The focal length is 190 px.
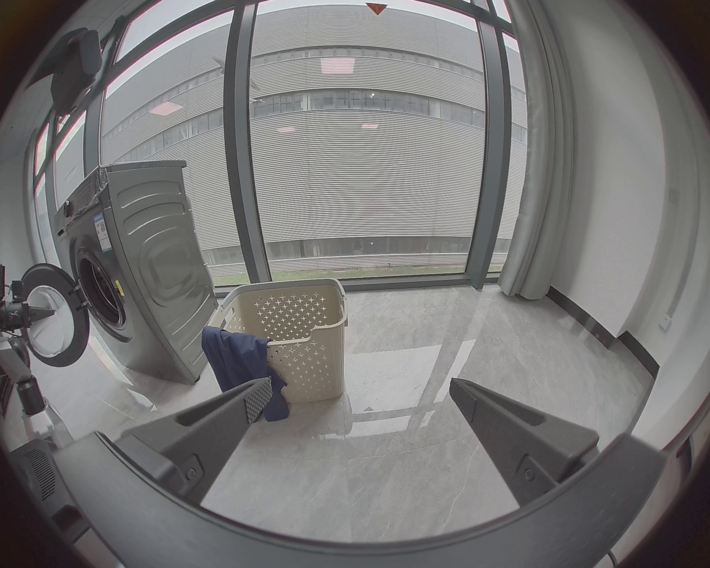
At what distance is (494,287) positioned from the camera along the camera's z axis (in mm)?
1278

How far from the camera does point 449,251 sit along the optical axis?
1293 millimetres

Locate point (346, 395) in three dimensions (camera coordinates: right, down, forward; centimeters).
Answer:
(-3.2, 39.8, 62.8)

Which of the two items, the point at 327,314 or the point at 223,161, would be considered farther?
the point at 223,161

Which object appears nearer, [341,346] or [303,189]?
[341,346]

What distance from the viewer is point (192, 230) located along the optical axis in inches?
25.32

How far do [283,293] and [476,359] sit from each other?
33.56 inches

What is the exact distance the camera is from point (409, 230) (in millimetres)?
1194

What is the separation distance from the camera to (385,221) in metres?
1.149

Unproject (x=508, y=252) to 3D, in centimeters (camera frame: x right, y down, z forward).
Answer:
(104.9, -21.3, 109.4)

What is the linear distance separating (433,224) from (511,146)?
0.786 meters

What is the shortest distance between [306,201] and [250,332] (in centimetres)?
77.3

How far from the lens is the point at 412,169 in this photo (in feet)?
3.305

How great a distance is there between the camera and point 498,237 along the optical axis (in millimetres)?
1185

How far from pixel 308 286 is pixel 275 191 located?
70.7 cm

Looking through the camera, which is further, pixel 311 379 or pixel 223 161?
pixel 223 161

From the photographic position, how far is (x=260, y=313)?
26.26 inches
